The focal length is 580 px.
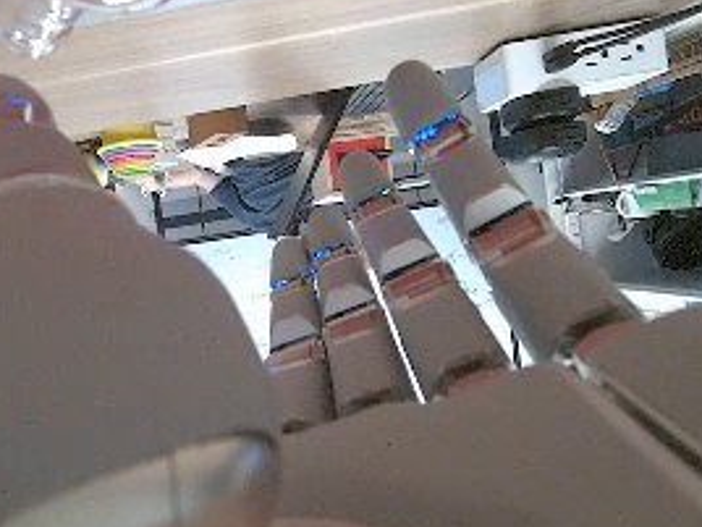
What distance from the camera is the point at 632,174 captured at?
2250 mm

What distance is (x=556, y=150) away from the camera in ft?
1.859

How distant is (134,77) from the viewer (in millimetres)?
426

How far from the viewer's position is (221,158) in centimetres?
106.4

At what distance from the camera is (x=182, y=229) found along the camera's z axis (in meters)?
2.073

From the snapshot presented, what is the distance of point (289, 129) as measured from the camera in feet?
3.321

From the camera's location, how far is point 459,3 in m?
0.430

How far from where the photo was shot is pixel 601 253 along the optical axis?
2.342m

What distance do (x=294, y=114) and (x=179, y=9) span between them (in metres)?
0.589

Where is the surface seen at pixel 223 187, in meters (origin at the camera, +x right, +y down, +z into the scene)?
(-0.407, -0.220, 1.776)

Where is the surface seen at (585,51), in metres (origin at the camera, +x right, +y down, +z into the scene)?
(0.181, -0.159, 0.523)

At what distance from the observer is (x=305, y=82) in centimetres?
54.9

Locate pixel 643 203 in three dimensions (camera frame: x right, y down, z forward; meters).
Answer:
(0.817, -0.164, 1.933)

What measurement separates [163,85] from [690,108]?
6.159 ft
